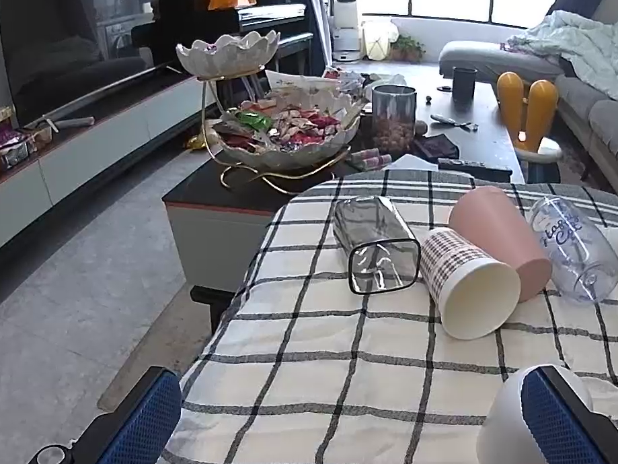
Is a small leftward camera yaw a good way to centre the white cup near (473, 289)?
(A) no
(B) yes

A

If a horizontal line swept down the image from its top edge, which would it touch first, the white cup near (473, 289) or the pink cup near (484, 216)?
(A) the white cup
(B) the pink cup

B

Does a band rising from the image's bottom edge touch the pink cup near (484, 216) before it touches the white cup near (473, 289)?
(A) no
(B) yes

A

